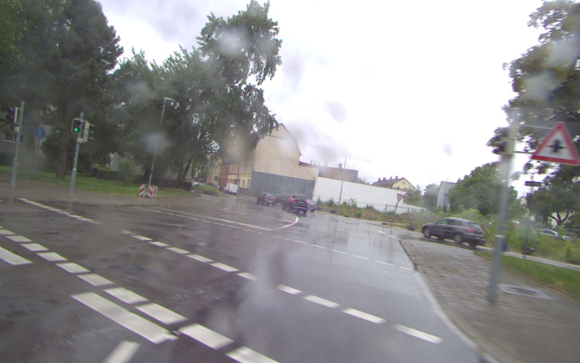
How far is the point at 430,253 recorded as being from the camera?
525 inches

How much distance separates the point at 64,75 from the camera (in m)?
20.2

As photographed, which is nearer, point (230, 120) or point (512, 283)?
point (512, 283)

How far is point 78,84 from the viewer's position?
62.9 ft

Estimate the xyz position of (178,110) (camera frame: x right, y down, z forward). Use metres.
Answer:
(-11.72, -7.14, 38.22)

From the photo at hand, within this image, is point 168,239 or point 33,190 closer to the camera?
point 168,239

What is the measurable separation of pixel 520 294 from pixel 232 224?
943 cm

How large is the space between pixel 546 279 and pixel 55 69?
24078 millimetres

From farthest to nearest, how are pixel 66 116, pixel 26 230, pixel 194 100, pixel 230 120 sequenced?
pixel 194 100, pixel 230 120, pixel 66 116, pixel 26 230

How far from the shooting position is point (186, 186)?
167 ft

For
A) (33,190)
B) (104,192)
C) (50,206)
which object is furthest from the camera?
(104,192)

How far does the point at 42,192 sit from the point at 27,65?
370 inches

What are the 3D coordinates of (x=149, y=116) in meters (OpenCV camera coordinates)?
(-13.53, -6.03, 35.04)

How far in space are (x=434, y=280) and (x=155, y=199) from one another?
18.1 meters

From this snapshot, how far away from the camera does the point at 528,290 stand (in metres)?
7.93

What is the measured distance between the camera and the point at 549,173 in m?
10.5

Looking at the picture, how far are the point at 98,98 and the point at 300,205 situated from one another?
61.6 ft

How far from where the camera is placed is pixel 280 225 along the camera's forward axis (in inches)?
641

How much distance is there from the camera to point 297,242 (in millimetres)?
10837

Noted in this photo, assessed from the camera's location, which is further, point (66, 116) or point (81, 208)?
point (66, 116)

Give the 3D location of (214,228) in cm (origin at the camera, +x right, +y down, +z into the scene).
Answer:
(-246, 147, 1166)

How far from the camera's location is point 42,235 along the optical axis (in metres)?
7.02

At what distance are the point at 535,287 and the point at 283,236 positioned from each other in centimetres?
705
